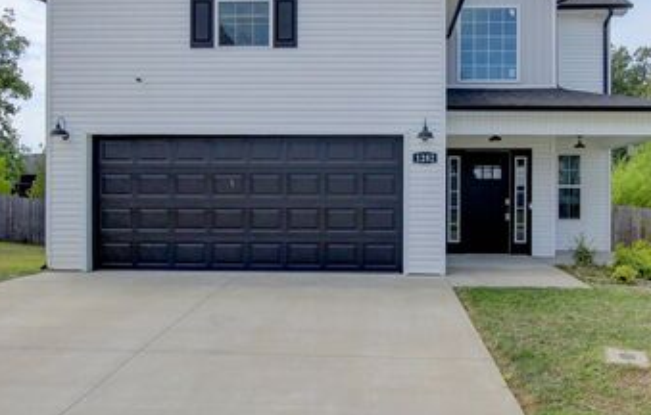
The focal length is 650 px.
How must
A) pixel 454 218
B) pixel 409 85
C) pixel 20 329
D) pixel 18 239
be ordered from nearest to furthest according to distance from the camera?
pixel 20 329, pixel 409 85, pixel 454 218, pixel 18 239

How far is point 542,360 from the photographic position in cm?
567

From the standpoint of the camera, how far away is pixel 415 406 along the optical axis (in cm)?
473

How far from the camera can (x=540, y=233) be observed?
13.7 metres

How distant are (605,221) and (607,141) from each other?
6.53 ft

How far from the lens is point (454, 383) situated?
523 cm

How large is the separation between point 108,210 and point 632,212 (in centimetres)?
1153

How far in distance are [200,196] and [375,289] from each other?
3.64 meters

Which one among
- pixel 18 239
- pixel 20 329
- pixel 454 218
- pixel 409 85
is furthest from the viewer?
pixel 18 239

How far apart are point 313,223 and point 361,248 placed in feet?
3.04

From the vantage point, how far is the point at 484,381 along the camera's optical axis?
5.25 meters

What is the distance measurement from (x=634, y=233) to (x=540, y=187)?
3.03 m

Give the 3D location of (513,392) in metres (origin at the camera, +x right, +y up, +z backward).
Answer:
(1.46, -1.43, -4.96)

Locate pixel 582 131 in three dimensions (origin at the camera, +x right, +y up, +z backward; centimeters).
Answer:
(468, 138, -1158)

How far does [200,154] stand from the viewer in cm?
1133

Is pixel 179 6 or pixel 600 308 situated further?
pixel 179 6

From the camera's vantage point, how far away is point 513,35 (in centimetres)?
1384

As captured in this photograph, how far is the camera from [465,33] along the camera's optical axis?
547 inches

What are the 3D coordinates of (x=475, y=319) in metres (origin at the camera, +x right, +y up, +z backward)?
(1.75, -1.30, -7.49)

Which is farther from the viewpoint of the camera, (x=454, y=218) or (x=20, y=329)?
(x=454, y=218)

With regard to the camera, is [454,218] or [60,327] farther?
[454,218]

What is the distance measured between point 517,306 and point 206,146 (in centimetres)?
598

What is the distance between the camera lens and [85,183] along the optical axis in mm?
11370
